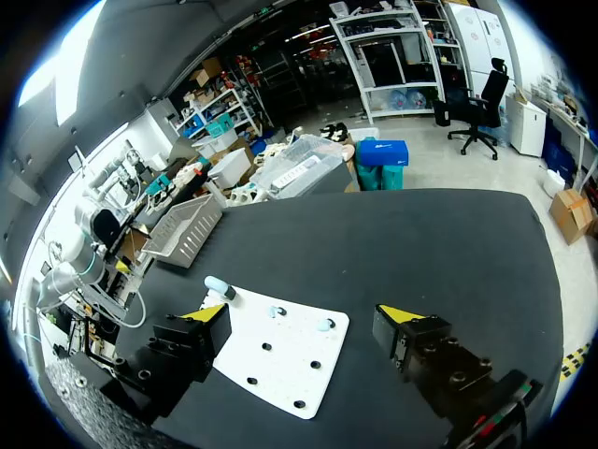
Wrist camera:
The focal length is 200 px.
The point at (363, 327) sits 233 mm from the camera.
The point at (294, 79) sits 3115 mm from the camera.
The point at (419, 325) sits 70 mm from the camera.
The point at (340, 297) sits 277 mm from the camera.
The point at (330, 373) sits 200 mm from the camera.
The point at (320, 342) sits 233 mm from the camera.
